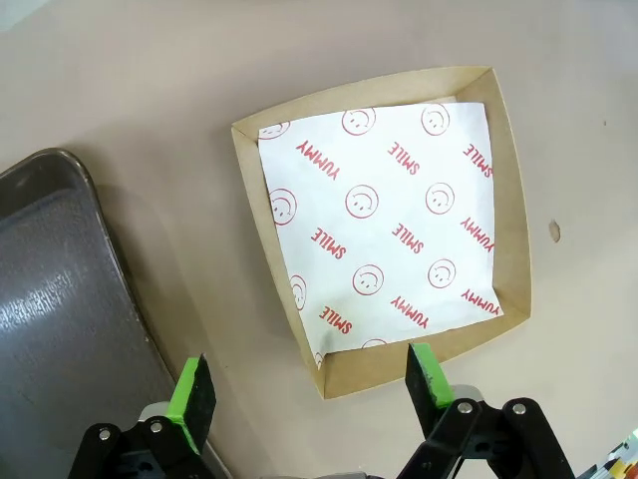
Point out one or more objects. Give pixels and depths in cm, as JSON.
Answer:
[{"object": "empty paper-lined box", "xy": [379, 220], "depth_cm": 18.7}]

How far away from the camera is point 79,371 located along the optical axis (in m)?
0.18

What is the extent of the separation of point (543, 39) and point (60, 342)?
1.199 feet

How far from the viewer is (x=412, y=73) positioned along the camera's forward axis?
0.15 m

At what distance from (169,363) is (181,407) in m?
0.11

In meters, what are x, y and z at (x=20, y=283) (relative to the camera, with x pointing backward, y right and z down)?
(-0.168, -0.184, 0.025)

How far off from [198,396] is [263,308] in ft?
0.28

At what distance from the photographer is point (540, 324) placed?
0.727 feet

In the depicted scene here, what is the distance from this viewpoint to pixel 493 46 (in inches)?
6.88

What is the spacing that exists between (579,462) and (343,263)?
395mm

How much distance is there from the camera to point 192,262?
7.20 inches

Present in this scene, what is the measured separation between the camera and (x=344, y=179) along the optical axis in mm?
180

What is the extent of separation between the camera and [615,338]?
0.795ft

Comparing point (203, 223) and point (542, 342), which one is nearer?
point (203, 223)

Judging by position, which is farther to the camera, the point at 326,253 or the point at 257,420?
the point at 257,420

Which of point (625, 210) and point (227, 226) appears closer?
point (227, 226)

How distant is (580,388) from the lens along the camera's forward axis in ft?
0.81

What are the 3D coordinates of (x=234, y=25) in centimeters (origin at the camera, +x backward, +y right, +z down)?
(-15.8, -4.3, -11.2)
